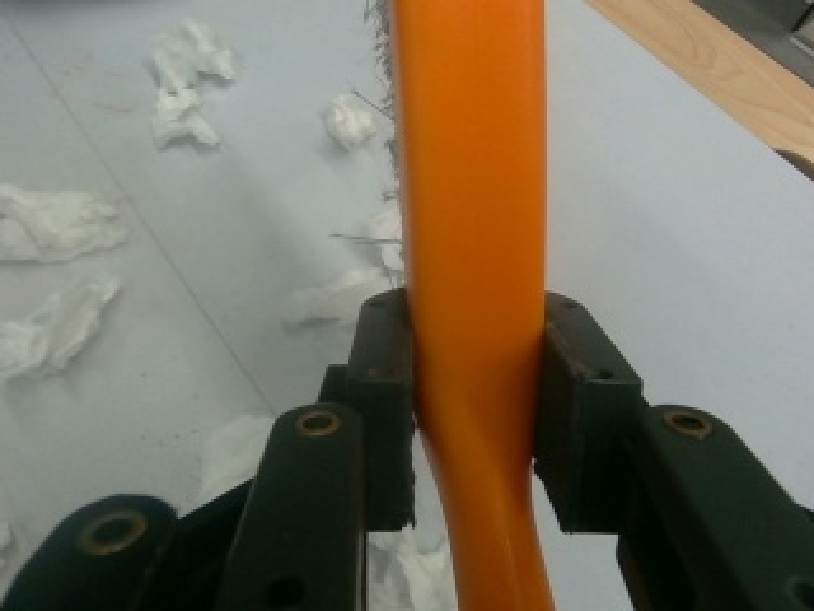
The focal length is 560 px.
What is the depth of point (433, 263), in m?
0.09
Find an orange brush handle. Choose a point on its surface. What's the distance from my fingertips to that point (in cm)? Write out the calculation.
Where the fingertips would meet: pixel (462, 337), depth ~ 11.2 cm
Orange brush handle: pixel (466, 42), depth ~ 7.8 cm
Forward = object depth - fingertip depth = 7.8 - 11.2 = -3.4 cm
Right of the fingertips ~ -0.2 cm
Down from the fingertips ~ -4.4 cm
Total distance = sqrt(forward**2 + right**2 + down**2) = sqrt((-3.4)**2 + (-0.2)**2 + (-4.4)**2) = 5.6 cm
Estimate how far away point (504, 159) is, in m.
0.08
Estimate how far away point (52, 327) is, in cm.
21.0
